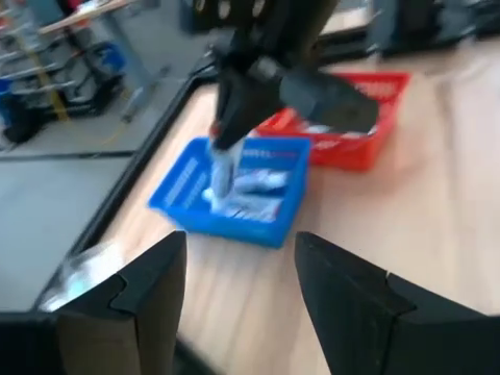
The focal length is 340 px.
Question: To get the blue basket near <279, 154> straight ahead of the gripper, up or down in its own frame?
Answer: Shift down.

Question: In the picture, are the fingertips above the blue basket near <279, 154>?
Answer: No.

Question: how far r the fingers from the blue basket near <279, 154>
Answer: Approximately 275 mm.

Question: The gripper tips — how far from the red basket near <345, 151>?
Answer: It measures 275 mm.

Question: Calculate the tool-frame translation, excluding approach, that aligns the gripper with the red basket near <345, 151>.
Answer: You'd move 126 mm right and 25 mm down.

